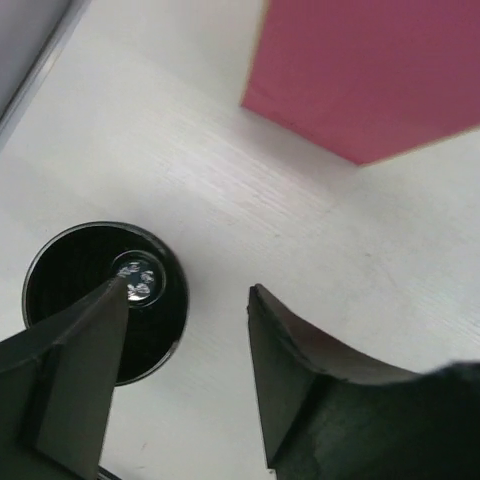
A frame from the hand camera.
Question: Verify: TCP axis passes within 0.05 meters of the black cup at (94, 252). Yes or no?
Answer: No.

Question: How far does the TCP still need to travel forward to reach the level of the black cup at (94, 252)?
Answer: The gripper's remaining advance to be level with the black cup at (94, 252) is 8.9 centimeters.

